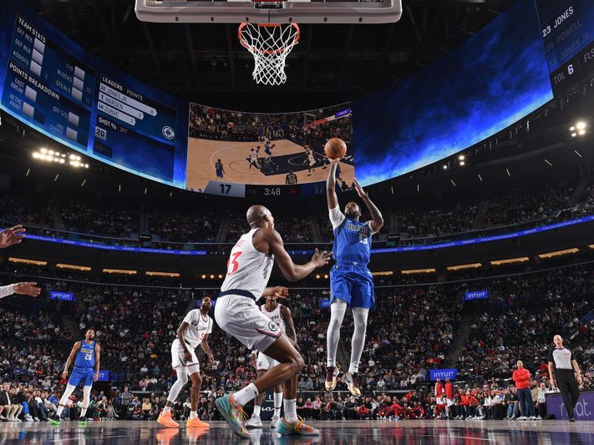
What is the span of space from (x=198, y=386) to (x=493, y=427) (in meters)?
5.39

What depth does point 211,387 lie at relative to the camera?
22.3 metres

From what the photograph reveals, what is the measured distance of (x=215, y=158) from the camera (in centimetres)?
3096

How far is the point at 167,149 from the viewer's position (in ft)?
96.1

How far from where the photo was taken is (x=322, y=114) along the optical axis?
32.1 meters

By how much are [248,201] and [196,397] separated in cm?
2691

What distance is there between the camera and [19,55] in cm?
2245

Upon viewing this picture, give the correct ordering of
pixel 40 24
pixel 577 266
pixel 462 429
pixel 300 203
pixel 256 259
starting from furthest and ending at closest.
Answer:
pixel 300 203 > pixel 577 266 > pixel 40 24 > pixel 462 429 > pixel 256 259

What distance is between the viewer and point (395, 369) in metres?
26.2

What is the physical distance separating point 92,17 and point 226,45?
24.8ft

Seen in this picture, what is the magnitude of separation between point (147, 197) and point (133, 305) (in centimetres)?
901

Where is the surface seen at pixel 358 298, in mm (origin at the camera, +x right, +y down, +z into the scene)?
(868, 1068, 7018)

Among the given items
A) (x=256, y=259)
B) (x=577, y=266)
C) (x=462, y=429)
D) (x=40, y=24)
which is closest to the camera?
(x=256, y=259)

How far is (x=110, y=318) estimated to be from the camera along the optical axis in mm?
29191

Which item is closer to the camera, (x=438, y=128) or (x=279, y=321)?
(x=279, y=321)

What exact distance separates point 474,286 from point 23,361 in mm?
25426

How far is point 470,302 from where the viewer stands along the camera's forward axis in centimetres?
3085

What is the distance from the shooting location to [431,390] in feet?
76.4

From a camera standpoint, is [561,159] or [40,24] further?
[561,159]

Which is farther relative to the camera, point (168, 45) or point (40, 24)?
point (168, 45)

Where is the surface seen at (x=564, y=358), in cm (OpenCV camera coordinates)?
(588, 299, 1100)

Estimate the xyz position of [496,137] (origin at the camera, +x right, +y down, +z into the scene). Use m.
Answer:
(10.28, -4.39, 25.74)

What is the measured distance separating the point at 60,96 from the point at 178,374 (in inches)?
771
